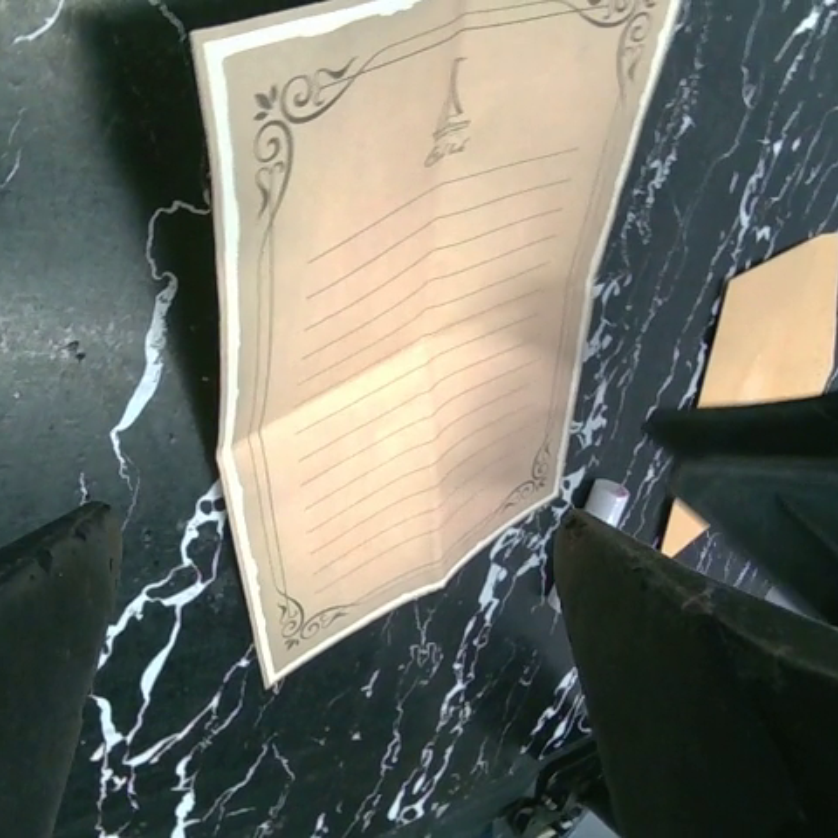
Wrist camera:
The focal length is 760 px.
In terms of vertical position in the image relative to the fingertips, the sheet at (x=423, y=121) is further up.
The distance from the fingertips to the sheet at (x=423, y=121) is 13.0 cm.
